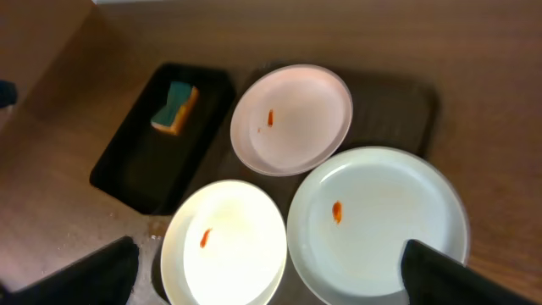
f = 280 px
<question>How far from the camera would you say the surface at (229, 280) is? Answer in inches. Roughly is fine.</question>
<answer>Roughly 14 inches</answer>
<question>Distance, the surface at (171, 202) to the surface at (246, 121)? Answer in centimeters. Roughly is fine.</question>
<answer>Roughly 17 centimeters</answer>
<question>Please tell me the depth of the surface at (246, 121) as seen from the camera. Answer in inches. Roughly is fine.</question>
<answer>Roughly 18 inches</answer>
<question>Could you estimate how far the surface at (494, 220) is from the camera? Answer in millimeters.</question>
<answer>Roughly 292 millimeters</answer>
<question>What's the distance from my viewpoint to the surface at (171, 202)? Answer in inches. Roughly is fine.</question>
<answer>Roughly 17 inches</answer>
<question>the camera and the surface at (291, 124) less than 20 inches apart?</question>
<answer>Yes</answer>
